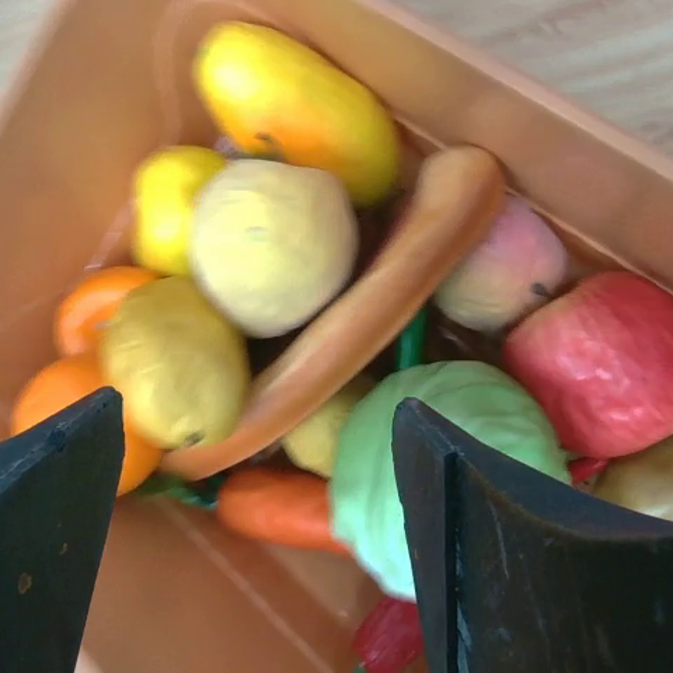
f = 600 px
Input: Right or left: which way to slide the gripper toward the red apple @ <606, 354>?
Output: The lateral correction needed for the red apple @ <606, 354> is to the right.
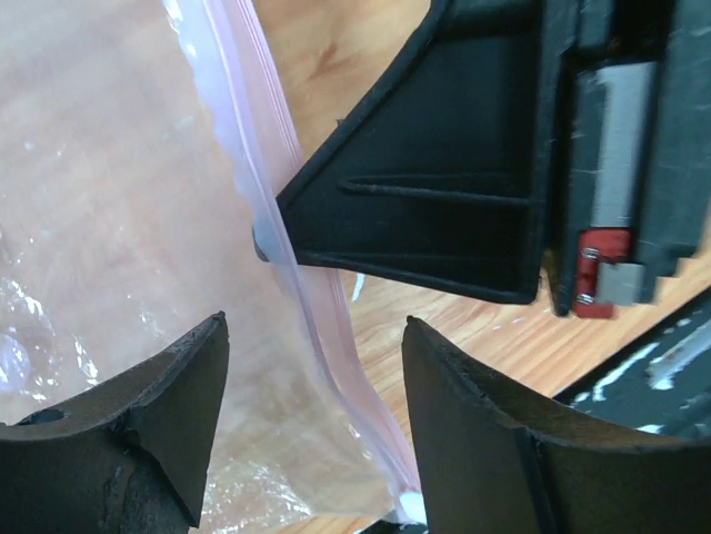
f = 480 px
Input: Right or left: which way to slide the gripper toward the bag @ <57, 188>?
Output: The lateral correction needed for the bag @ <57, 188> is to the left.
